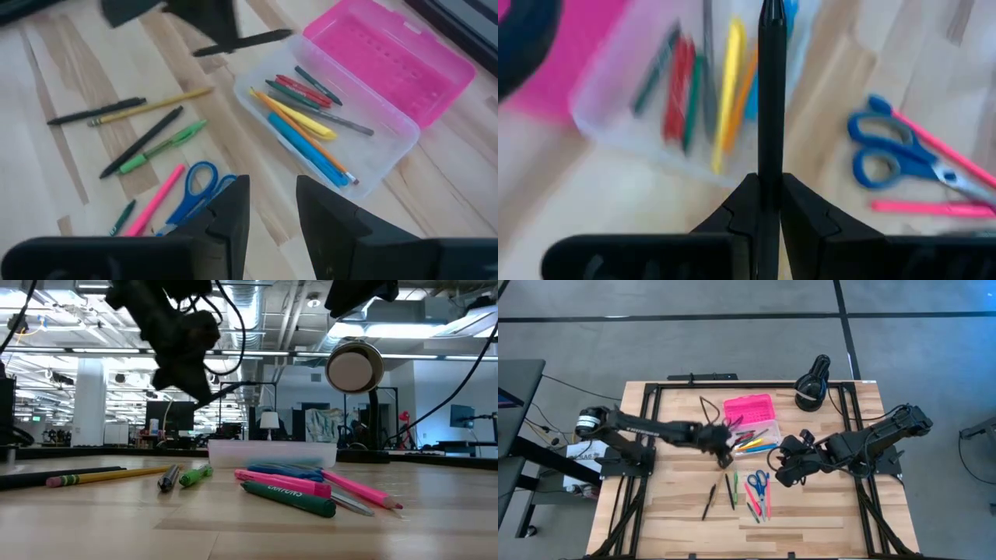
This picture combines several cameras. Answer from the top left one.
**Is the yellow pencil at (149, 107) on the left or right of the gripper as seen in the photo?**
left

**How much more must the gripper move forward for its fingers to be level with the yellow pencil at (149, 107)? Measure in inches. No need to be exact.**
10in

